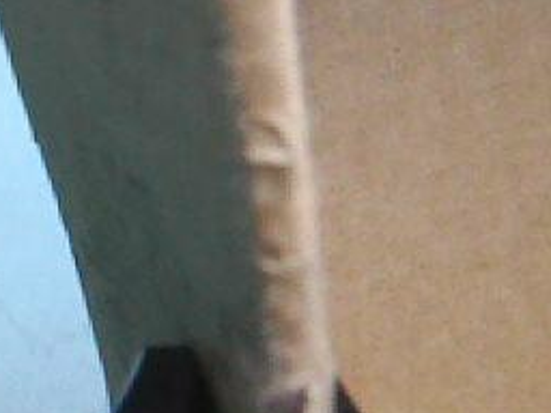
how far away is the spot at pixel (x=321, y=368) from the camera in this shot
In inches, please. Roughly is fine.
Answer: 4 in
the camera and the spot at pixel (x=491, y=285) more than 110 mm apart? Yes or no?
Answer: yes
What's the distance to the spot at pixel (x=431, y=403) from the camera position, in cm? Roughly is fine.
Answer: 22 cm
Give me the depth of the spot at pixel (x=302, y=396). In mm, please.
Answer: 95 mm
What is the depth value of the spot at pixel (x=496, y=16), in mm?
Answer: 209 mm
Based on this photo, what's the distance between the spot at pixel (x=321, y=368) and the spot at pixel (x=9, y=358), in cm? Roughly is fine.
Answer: 35 cm
